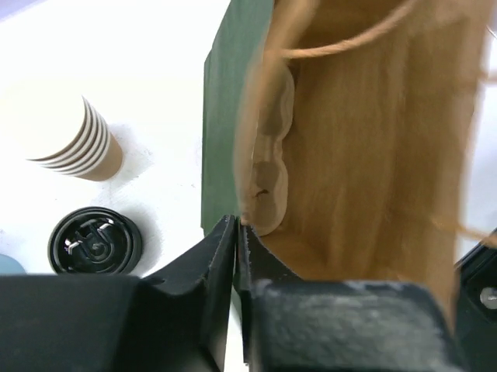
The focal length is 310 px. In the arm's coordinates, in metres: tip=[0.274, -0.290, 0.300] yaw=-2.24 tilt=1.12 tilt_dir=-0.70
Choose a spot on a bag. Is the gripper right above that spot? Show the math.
Bag: at (349, 186)
Going straight down, the gripper lands at: (231, 248)
Gap right in the image ≈ 0.085 m
Gap up in the image ≈ 0.037 m
Image right, in the arm's axes = (cos(yaw), sin(yaw)) = (cos(-2.24), sin(-2.24)) = (-0.620, -0.784)
Image up, in the arm's axes = (-sin(yaw), cos(yaw)) = (0.784, -0.620)
Move = gap right × image right + gap up × image up = 0.085 × (-0.620, -0.784) + 0.037 × (0.784, -0.620) = (-0.024, -0.090) m
Target = tip + move = (0.274, -0.290) + (-0.024, -0.090) = (0.250, -0.380) m
Length of the move = √((-0.024)² + (-0.090)²) = 0.093 m
Lined up (within 0.02 m)? 0.093 ≥ 0.02, so no
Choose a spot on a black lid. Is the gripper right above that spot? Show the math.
Black lid: at (94, 240)
Going straight down, the gripper lands at: (231, 248)
Gap right in the image ≈ -0.159 m
Gap up in the image ≈ 0.004 m
Image right, in the arm's axes = (cos(yaw), sin(yaw)) = (cos(-2.24), sin(-2.24)) = (-0.620, -0.784)
Image up, in the arm's axes = (-sin(yaw), cos(yaw)) = (0.784, -0.620)
Move = gap right × image right + gap up × image up = -0.159 × (-0.620, -0.784) + 0.004 × (0.784, -0.620) = (0.102, 0.122) m
Target = tip + move = (0.274, -0.290) + (0.102, 0.122) = (0.376, -0.168) m
Length of the move = √(0.102² + 0.122²) = 0.159 m
Lined up (within 0.02 m)? 0.159 ≥ 0.02, so no
